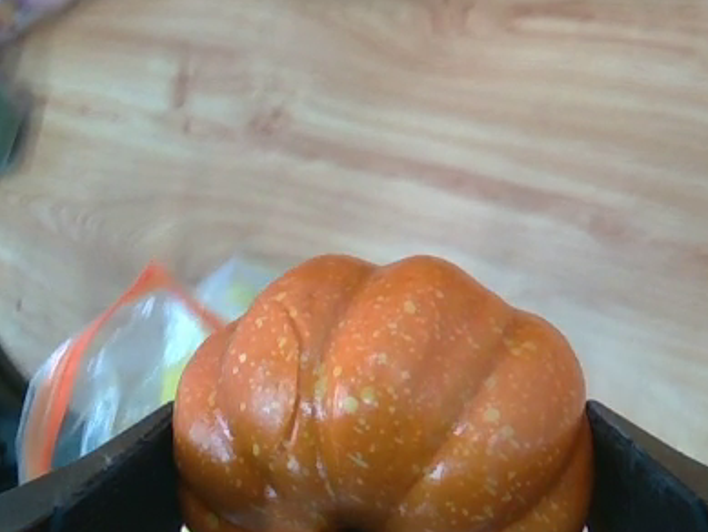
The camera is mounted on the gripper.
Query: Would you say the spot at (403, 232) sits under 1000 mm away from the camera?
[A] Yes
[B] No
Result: A
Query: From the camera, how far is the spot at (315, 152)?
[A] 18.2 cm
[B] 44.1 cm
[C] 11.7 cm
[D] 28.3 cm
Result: B
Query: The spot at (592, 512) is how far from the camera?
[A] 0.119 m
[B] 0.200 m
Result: A
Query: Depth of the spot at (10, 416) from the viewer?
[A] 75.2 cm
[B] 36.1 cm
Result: B
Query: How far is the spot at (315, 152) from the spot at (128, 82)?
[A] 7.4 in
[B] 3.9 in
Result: A
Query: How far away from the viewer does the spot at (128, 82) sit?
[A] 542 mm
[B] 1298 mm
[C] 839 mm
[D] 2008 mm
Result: A
